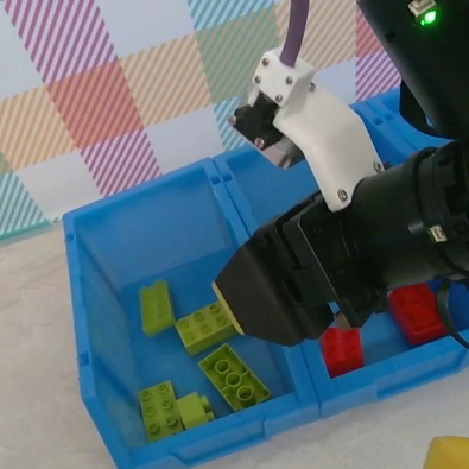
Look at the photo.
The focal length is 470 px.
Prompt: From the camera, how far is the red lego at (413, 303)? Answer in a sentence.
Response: The distance from the camera to the red lego at (413, 303) is 388 mm.

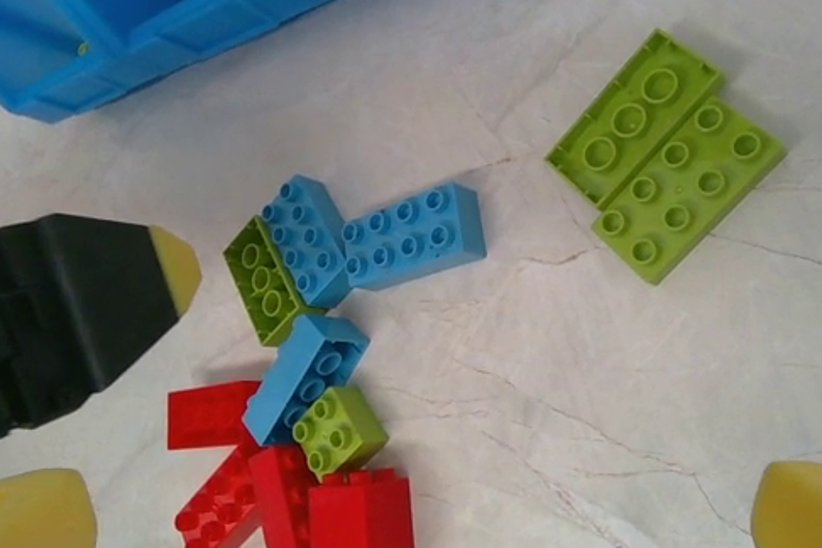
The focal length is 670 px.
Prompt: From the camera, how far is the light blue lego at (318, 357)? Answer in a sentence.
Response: The distance from the camera to the light blue lego at (318, 357) is 305 mm.

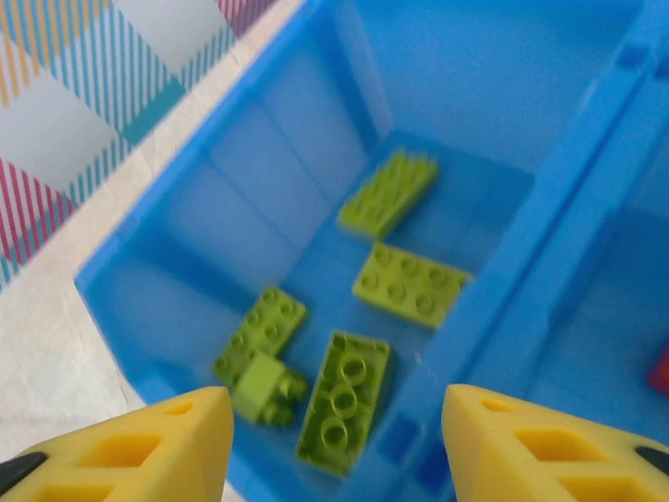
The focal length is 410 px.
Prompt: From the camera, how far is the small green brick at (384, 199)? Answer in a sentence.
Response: The distance from the camera to the small green brick at (384, 199) is 245 mm.

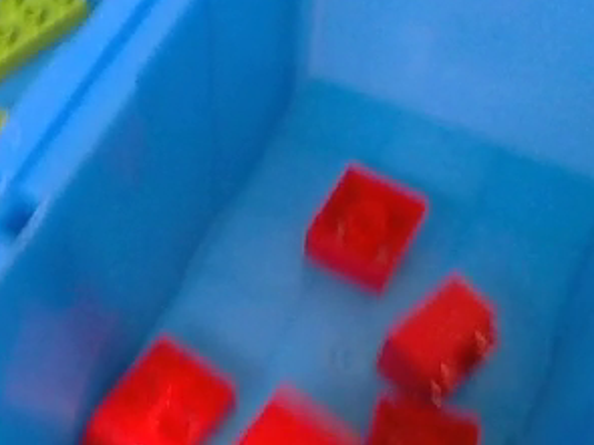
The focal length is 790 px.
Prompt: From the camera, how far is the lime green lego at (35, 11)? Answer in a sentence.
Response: The distance from the camera to the lime green lego at (35, 11) is 341 mm.

